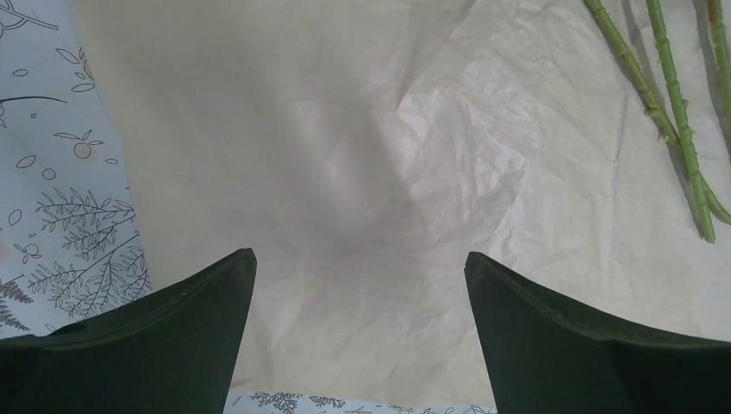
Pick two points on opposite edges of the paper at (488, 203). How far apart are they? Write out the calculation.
Actual span ≈ 30.6 cm
Endpoints: (137, 203), (687, 203)
Span in pixels = 687 − 137 = 550 px
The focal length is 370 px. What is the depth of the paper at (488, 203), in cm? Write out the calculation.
Distance = focal length × actual span / span in pixels = 370 × 30.6 / 550 = 20.6 cm
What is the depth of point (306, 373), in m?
0.226
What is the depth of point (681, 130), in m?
0.198
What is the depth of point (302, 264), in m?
0.210
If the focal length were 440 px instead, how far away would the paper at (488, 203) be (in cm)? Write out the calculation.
Distance = focal length × actual span / span in pixels = 440 × 30.6 / 550 = 24.5 cm
